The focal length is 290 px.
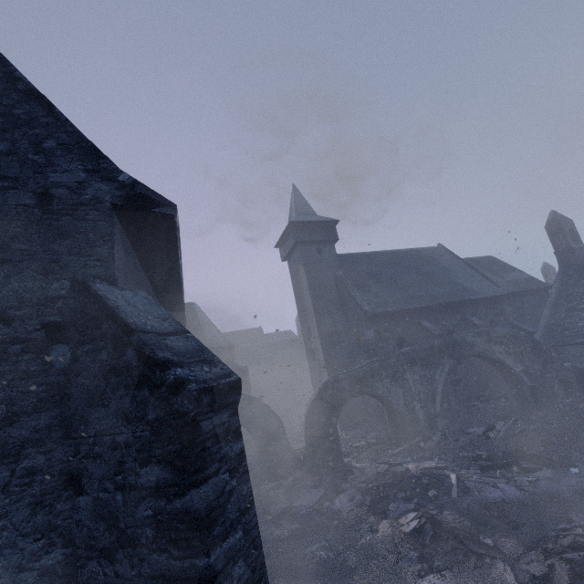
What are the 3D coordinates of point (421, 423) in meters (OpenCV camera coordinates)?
(6.21, 6.34, 14.05)

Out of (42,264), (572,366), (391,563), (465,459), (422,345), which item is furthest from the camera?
(572,366)

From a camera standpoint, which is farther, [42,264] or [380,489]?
[380,489]

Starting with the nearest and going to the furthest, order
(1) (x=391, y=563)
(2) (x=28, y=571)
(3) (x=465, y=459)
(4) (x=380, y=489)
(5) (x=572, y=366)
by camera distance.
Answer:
(2) (x=28, y=571), (1) (x=391, y=563), (4) (x=380, y=489), (3) (x=465, y=459), (5) (x=572, y=366)

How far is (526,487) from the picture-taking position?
8.75 m

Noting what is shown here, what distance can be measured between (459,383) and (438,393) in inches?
187

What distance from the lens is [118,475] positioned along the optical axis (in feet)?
7.94

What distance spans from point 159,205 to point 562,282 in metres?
29.9

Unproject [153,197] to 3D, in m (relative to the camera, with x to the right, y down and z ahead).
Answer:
(-1.69, -1.15, 3.56)

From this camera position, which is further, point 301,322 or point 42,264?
point 301,322

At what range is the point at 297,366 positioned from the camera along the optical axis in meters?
41.8

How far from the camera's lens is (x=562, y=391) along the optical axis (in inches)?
675

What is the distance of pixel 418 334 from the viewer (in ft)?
66.4

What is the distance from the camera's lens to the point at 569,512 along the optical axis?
7.30 metres

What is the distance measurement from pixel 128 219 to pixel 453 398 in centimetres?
2063

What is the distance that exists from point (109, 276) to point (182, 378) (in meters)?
1.66

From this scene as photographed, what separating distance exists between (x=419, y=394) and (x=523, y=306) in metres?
17.0

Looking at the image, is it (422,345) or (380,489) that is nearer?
(380,489)

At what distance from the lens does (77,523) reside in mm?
2512

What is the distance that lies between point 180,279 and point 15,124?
3.13m

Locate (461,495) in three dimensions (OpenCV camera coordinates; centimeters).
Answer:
(496, 598, 856)

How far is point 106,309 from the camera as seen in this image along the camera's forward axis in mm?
2723

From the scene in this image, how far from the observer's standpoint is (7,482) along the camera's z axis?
2.49 meters
